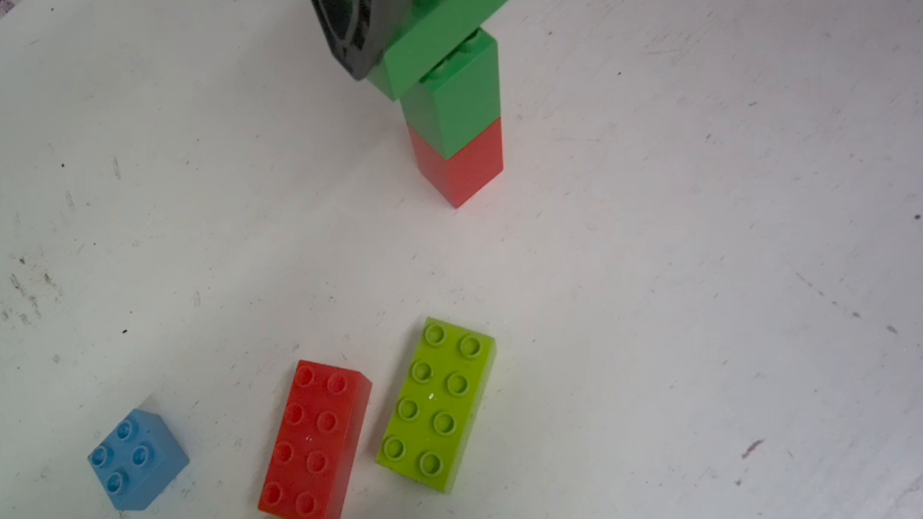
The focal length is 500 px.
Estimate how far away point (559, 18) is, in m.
0.28
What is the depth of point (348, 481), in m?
0.23
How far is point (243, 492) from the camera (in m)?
0.24
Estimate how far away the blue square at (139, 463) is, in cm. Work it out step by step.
Actual span ≈ 3.5 cm
Edges: (110, 435), (164, 487)
Span in the image = √((164 - 110)² + (487 - 435)²) = 75 px
Depth = focal length × actual span / span in the image = 500 × 3.5 / 75 = 23.3 cm
